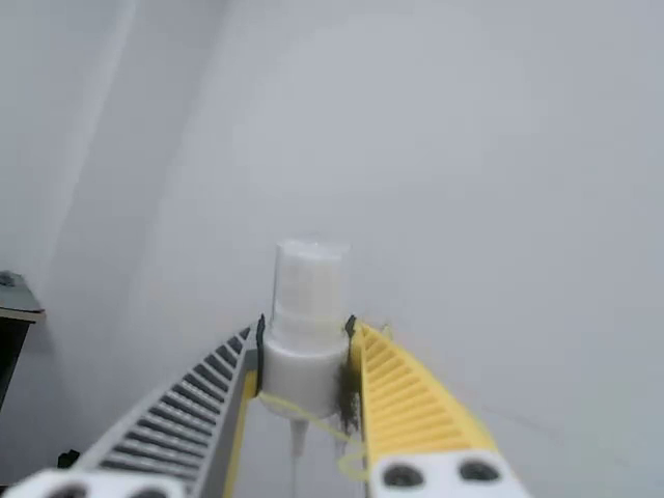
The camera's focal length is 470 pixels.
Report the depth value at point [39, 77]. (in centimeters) 91 centimeters
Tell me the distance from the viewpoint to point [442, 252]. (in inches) 22 inches
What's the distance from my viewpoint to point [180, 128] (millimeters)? 860 millimeters
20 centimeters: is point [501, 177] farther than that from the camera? yes
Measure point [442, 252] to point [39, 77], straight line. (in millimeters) 832 millimeters
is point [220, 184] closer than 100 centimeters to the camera yes
